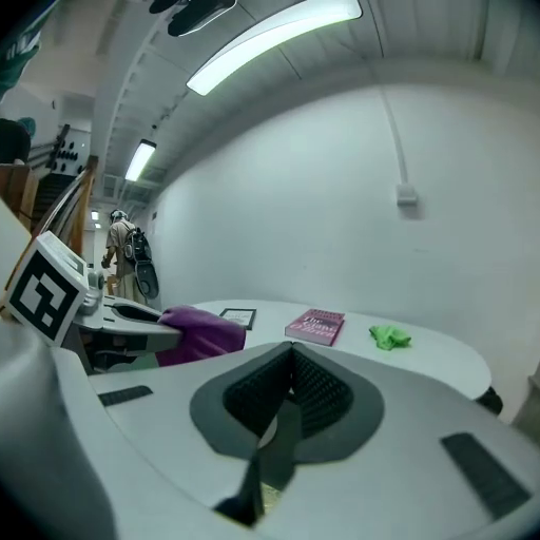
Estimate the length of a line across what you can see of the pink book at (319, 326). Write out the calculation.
True span: about 16.1 cm
Opposite edges: (292, 322), (340, 330)
Span in the image = sqrt((340 - 292)^2 + (330 - 322)^2) = 49 px
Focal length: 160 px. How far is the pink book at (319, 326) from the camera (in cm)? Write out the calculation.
Distance from the camera = focal length * true span / span in the image = 160 * 16.1 / 49 = 52.6 cm
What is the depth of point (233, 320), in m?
0.572
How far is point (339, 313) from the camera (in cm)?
64.2
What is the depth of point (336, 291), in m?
0.785
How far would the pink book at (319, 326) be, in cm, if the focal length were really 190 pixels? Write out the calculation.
Distance from the camera = focal length * true span / span in the image = 190 * 16.1 / 49 = 62.4 cm
